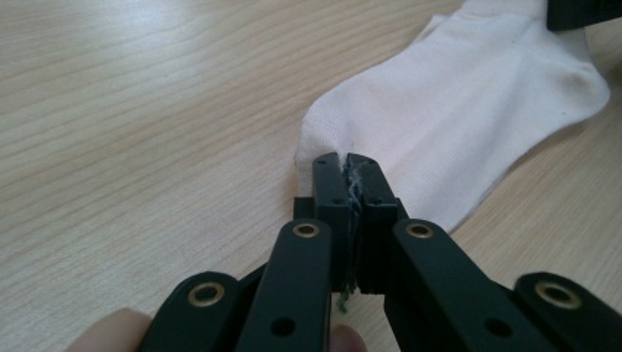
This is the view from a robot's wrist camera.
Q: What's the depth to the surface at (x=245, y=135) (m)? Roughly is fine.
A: Maybe 0.13 meters.
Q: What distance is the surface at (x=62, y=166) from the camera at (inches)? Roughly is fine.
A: 4 inches or so.
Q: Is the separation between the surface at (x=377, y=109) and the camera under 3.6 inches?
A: no
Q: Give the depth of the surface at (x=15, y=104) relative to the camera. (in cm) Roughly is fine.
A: Roughly 12 centimeters.
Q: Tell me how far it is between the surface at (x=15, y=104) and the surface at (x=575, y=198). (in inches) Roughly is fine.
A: Somewhere around 10 inches.
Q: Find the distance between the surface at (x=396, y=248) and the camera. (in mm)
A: I'd estimate 71 millimeters.
